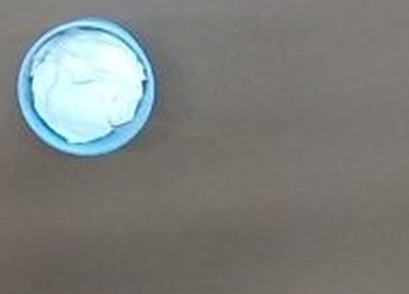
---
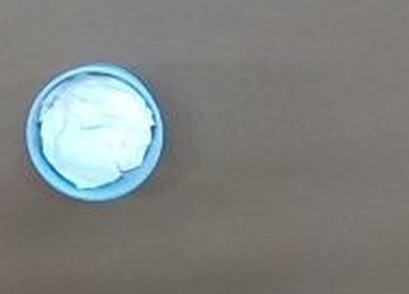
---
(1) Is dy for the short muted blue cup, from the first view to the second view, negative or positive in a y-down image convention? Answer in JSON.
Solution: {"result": "positive"}
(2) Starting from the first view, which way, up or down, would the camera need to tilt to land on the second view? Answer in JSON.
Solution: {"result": "up"}
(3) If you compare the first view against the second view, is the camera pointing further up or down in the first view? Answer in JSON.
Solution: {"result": "down"}
